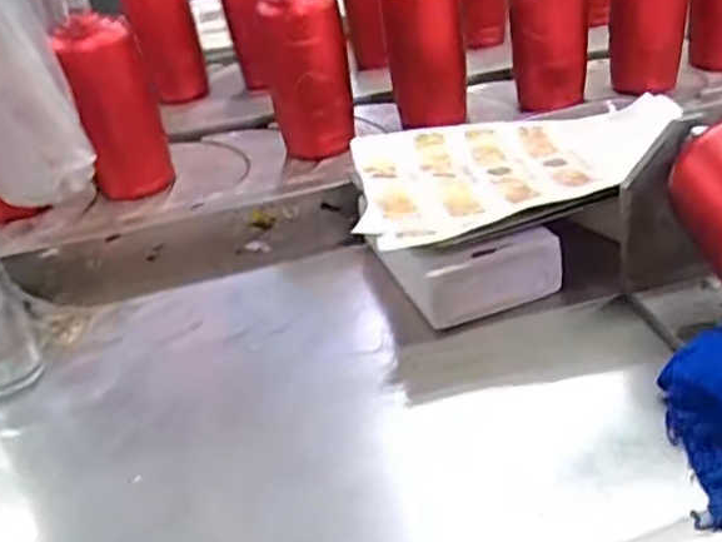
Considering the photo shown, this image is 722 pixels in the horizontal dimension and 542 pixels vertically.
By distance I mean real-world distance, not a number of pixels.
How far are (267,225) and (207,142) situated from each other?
209 mm

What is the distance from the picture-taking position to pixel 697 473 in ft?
1.29

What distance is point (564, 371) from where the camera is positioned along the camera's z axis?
49.5 cm

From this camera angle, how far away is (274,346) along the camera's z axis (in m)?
0.58

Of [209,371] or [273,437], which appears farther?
[209,371]

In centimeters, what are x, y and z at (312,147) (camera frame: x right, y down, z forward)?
(-5.0, -13.1, 80.9)

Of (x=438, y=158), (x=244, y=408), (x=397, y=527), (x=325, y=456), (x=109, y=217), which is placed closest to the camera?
(x=397, y=527)

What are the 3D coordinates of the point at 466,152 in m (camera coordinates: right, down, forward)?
(0.095, -0.108, 0.679)

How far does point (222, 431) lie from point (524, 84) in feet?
2.07

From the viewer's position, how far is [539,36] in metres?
0.79

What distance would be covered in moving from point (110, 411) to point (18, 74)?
229mm

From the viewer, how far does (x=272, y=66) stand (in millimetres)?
781

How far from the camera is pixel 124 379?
578 millimetres

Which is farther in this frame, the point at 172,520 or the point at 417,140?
the point at 417,140

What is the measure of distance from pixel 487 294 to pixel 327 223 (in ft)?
0.77

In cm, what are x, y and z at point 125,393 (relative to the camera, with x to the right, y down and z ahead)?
(-16.4, 8.6, 56.4)

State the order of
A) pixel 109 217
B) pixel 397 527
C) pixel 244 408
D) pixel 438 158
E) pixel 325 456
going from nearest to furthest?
pixel 397 527
pixel 325 456
pixel 244 408
pixel 438 158
pixel 109 217

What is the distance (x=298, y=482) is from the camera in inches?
17.90

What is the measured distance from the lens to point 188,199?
2.544 feet

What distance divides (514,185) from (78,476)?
380mm

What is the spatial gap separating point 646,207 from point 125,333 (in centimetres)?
40.6

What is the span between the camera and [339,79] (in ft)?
2.59

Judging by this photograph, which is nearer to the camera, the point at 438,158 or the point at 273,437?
the point at 273,437
